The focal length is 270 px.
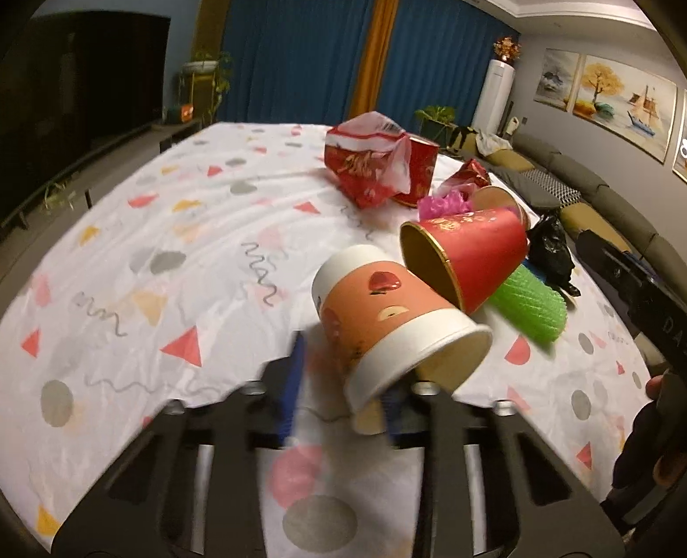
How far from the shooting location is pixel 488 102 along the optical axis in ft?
7.90

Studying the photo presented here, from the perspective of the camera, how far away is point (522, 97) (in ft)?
7.14

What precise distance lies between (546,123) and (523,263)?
309.5 centimetres

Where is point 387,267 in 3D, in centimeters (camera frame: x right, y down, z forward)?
(2.0, -0.5, 12.3)

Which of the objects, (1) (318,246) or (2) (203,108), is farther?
(2) (203,108)

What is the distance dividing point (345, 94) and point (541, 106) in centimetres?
236.2

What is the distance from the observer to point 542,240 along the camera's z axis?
0.799ft

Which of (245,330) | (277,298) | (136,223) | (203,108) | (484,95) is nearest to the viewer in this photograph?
(245,330)

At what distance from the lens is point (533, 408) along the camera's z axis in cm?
13.9

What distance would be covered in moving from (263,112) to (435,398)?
11.359 ft

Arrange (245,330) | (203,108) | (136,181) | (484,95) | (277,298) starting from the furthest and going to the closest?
(484,95) > (203,108) > (136,181) > (277,298) > (245,330)

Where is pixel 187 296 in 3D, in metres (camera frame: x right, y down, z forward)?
(-0.104, 0.012, 0.156)

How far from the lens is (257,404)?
0.241 feet

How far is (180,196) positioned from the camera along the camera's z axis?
0.25 meters

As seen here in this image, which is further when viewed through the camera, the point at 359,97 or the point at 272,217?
the point at 359,97

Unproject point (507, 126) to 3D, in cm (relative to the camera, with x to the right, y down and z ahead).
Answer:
(211.8, -193.6, 253.5)

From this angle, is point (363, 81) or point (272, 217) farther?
point (363, 81)

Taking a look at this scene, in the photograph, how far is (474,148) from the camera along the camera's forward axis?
2349mm

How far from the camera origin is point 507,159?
2036 millimetres

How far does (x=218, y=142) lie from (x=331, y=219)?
328 millimetres

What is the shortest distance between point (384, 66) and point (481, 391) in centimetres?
342.7

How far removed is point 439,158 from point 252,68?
304.1cm

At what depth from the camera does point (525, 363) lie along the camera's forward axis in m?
0.17
